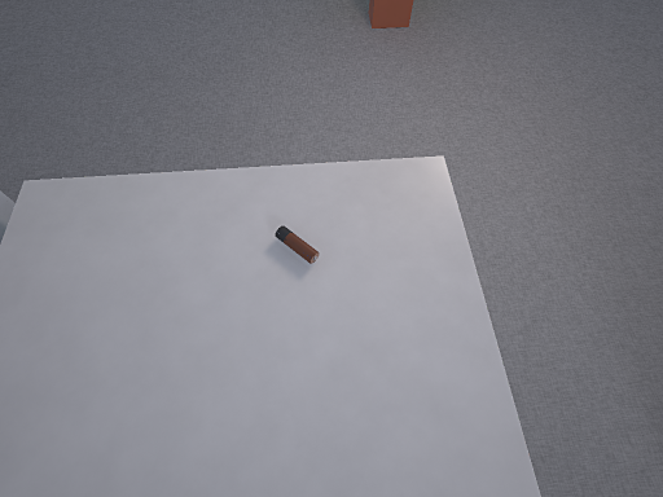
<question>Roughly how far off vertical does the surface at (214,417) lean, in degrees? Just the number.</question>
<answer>90</answer>
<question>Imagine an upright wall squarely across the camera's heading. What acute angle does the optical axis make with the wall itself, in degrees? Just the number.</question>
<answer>29</answer>
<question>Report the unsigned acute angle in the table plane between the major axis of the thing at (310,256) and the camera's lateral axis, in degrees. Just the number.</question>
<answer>40</answer>
